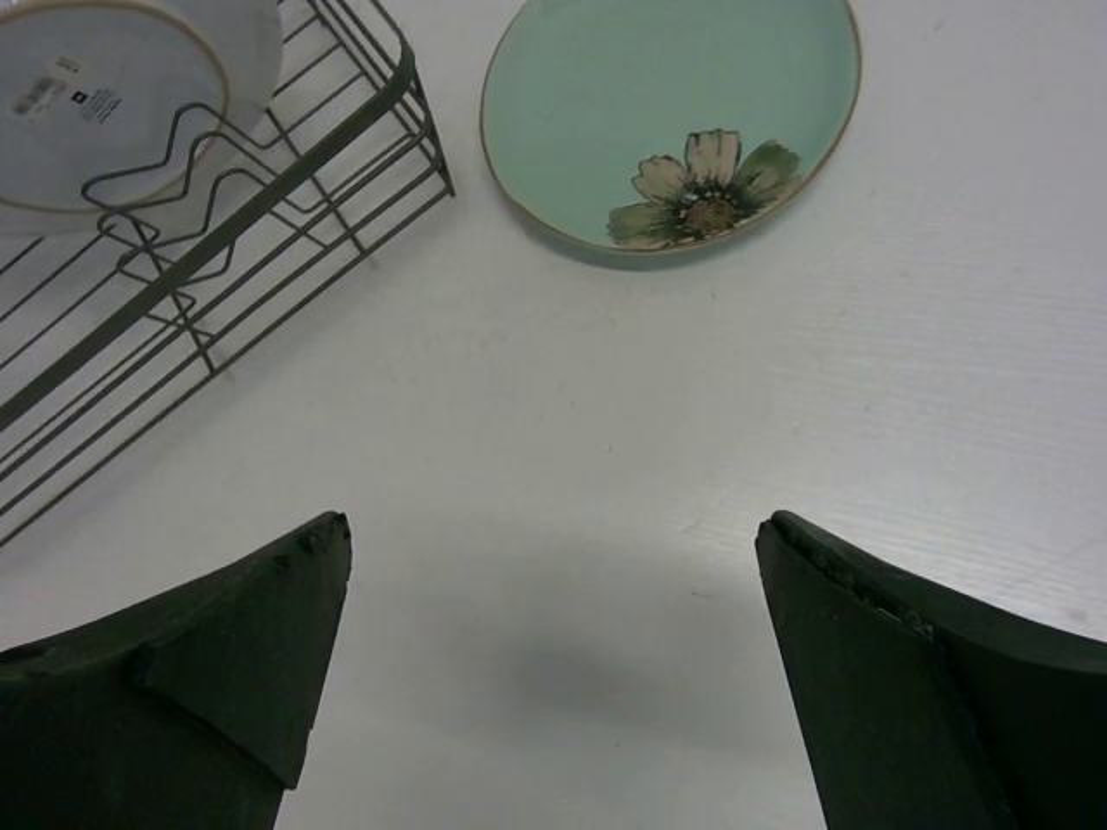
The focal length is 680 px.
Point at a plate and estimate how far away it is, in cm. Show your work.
Position in the image: (651, 125)
Edges: (481, 126), (844, 126)
Size in the image = 844 - 481 = 363 px
Physical size ≈ 19.1 cm
Depth = focal length × physical size / size in the image = 680 × 19.1 / 363 = 35.8 cm
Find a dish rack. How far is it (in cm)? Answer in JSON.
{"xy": [125, 319], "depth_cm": 29.0}
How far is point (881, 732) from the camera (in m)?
0.093
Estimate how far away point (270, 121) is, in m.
0.431
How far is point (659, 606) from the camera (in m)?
0.309
